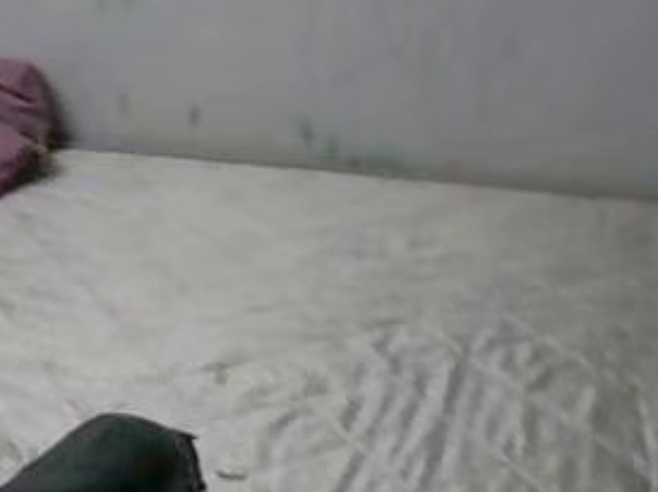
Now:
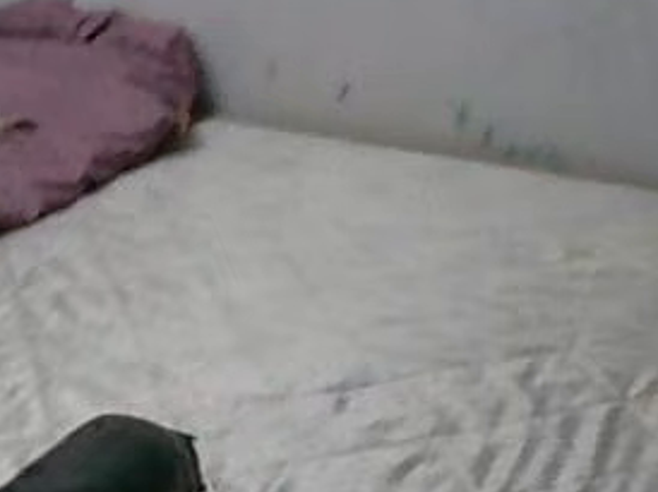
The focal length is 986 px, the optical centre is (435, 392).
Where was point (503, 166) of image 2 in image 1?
[347, 175]
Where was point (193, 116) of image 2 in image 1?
[50, 146]
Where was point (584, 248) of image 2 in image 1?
[425, 237]
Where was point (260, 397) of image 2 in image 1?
[147, 378]
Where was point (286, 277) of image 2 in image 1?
[159, 279]
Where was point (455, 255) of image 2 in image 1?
[310, 251]
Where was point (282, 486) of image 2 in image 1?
hidden
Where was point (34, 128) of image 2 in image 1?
out of view
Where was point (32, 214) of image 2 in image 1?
out of view
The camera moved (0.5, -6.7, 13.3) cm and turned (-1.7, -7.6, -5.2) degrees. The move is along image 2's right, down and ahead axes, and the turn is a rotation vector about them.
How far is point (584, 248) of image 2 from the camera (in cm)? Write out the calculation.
Same point in image 1: (425, 237)
Lens distortion: small
Without the rotation = (425, 237) rotated by (1.7, 7.6, 5.2) degrees = (572, 211)
Parallax in y = 211 - 248 = -37 px
Pixels from centre = 211 - 392 = -181 px
Depth = (focal length * move down - pixels from centre * move ahead) / parallax = (986 * (-6.7) - (-181) * 13.3) / (-37) = (-6606.2 - (-2407.3)) / (-37) = -4198.9 / (-37) = 113.5 cm
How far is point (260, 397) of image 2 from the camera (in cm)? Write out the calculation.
Same point in image 1: (147, 378)
Lens distortion: small
Without the rotation = (147, 378) rotated by (1.7, 7.6, 5.2) degrees = (288, 330)
Parallax in y = 330 - 397 = -67 px
Pixels from centre = 330 - 392 = -62 px
Depth = (focal length * move down - pixels from centre * move ahead) / parallax = (986 * (-6.7) - (-62) * 13.3) / (-67) = (-6606.2 - (-824.6)) / (-67) = -5781.6 / (-67) = 86.3 cm
